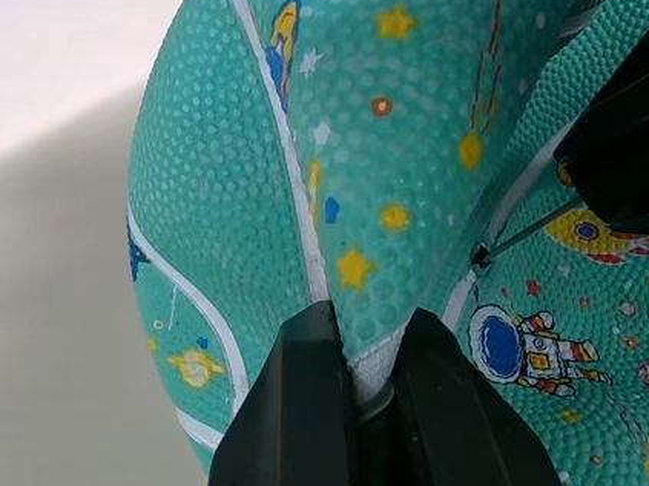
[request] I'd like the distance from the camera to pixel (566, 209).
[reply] 152 millimeters
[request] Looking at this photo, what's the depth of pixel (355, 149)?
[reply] 71 millimeters
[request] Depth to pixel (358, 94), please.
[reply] 74 millimeters
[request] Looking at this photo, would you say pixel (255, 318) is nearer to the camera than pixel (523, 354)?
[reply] Yes
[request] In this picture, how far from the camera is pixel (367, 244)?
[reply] 69 millimeters
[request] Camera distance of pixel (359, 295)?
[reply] 69 millimeters
